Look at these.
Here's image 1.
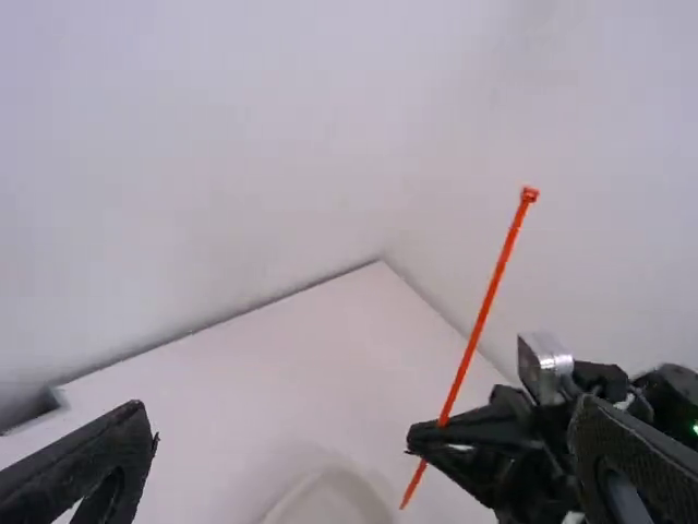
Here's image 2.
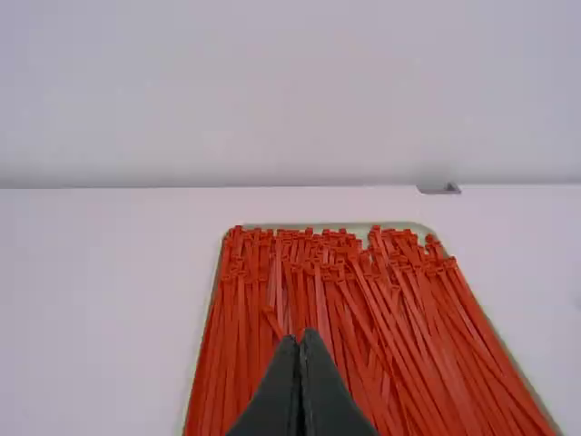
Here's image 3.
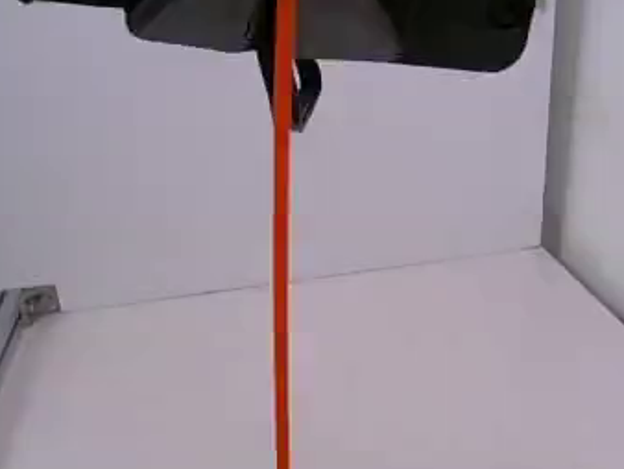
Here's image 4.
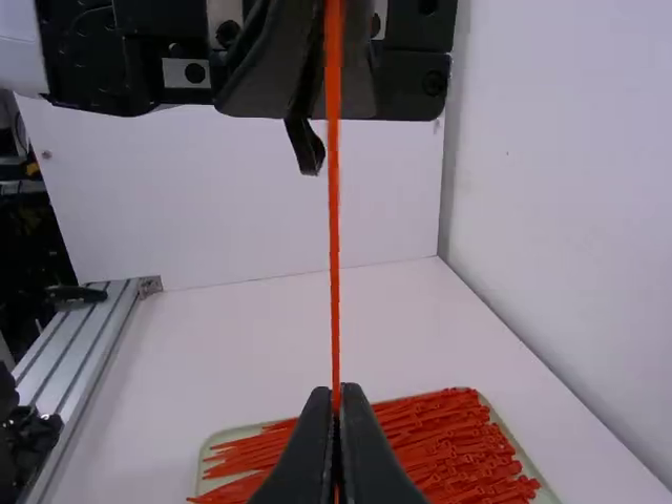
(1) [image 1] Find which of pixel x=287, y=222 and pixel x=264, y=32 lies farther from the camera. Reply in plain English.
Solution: Pixel x=287, y=222, I'd say.
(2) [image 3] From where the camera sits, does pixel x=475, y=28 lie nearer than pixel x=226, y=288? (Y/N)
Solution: Y.
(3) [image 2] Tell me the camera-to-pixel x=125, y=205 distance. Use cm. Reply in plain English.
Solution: Close to 49.8 centimeters.
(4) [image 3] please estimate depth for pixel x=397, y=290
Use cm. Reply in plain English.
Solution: Looks like 85.6 centimeters.
